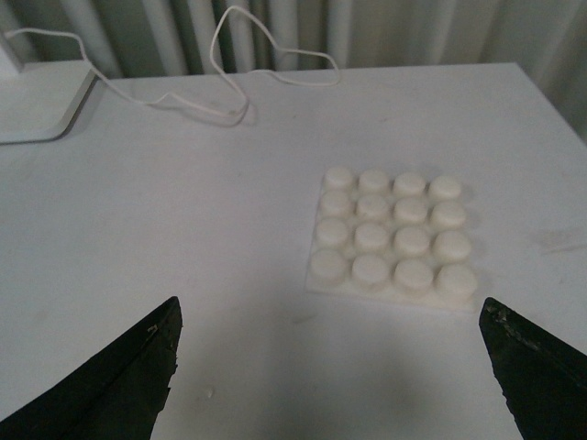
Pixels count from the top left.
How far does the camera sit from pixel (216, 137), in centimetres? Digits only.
40.7
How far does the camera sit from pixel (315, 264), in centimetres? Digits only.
28.8
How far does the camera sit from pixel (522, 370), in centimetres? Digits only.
8.3
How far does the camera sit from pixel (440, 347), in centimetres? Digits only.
25.1
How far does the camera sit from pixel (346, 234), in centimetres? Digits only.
30.3
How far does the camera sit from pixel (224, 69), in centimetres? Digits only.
52.3
